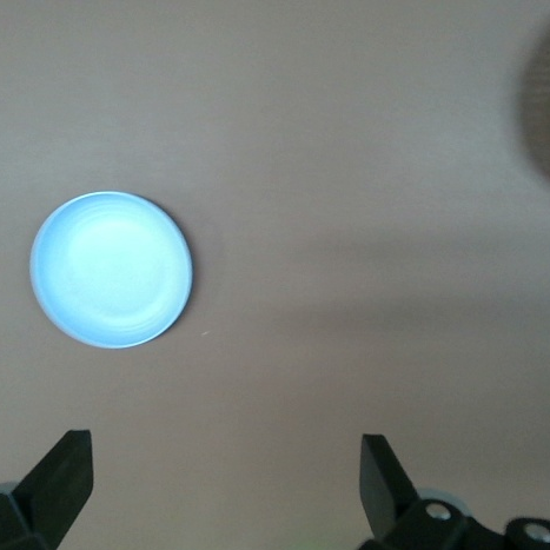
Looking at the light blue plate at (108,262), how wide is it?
Roughly 20.2 cm.
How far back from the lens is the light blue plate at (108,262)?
Depth: 58.9 cm.
